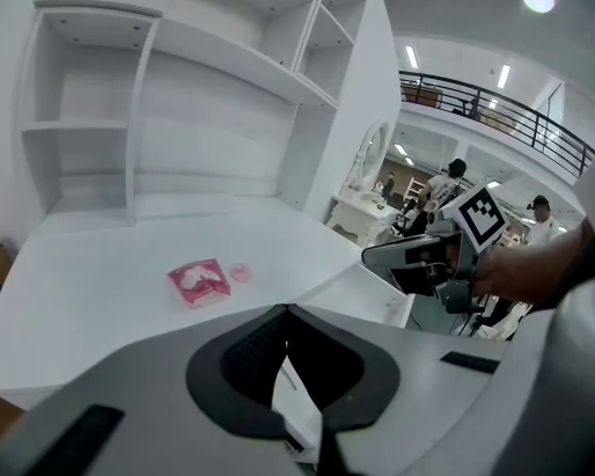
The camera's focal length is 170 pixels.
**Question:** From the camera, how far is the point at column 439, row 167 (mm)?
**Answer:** 3730 mm from the camera.

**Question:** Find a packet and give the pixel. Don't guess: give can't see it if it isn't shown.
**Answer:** column 199, row 283

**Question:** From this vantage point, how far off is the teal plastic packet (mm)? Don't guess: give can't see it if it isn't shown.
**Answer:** can't see it

